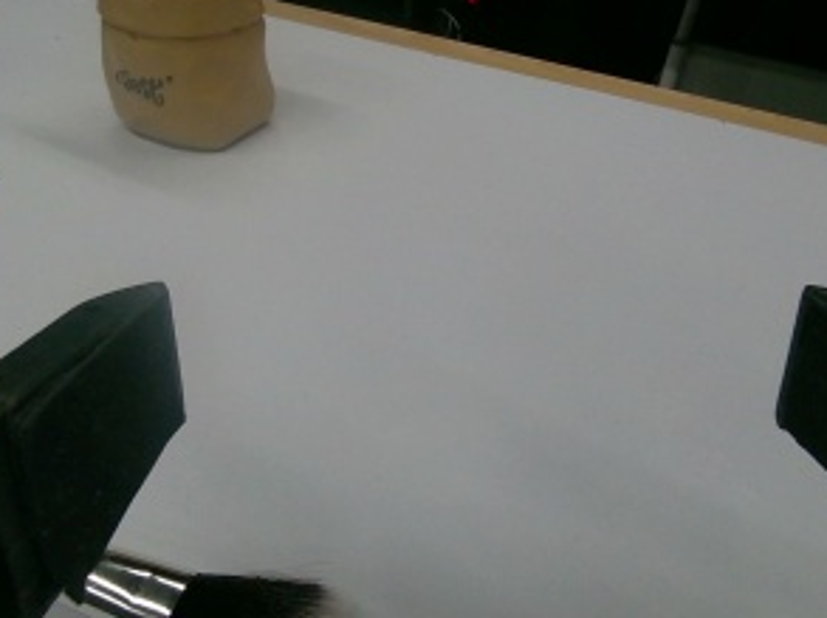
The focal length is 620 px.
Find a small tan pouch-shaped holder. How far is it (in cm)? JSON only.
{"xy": [184, 23], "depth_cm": 27.2}
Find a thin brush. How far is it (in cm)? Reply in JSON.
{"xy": [139, 588], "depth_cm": 13.5}
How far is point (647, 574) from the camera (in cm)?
15.3
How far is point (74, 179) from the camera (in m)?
0.288
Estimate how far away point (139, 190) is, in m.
0.283
